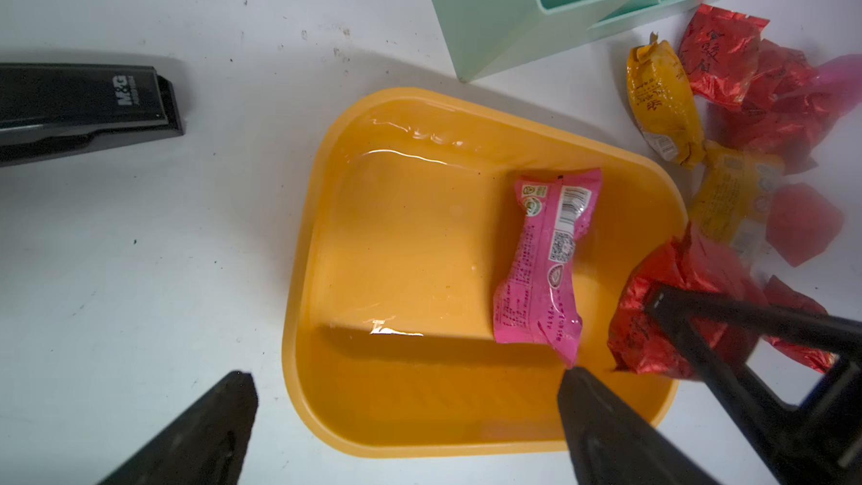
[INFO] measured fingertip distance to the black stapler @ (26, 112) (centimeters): 18.6
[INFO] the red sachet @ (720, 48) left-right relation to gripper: right
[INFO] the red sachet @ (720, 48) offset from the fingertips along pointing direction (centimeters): 25.5
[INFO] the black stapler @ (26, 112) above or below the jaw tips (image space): above
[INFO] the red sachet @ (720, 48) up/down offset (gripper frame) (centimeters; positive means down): -7.1
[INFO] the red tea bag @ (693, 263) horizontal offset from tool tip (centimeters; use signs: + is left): -14.1
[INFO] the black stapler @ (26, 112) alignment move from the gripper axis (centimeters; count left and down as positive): [16.1, -5.7]
